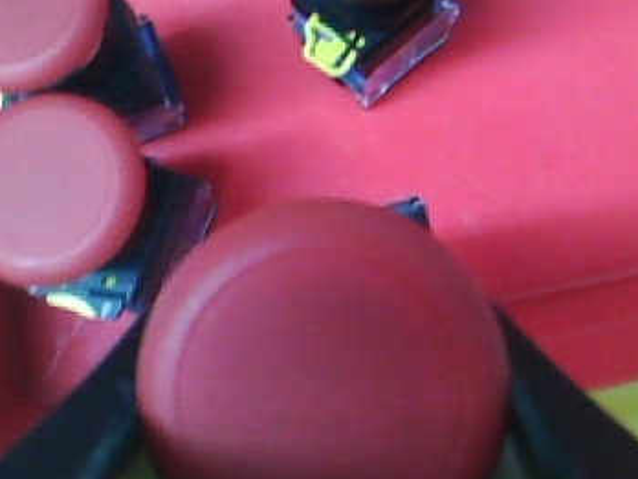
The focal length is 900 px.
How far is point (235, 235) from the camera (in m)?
0.090
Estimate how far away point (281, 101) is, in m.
0.260
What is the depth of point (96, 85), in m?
0.219
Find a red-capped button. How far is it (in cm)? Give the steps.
Location: (323, 364)
Edges: (151, 446), (499, 330)
Size in pixels = sqrt((499 - 151)^2 + (446 - 330)^2) = 367 px
True size ≈ 3.5 cm
Distance = focal length * true size / size in pixels = 900 * 3.5 / 367 = 8.6 cm
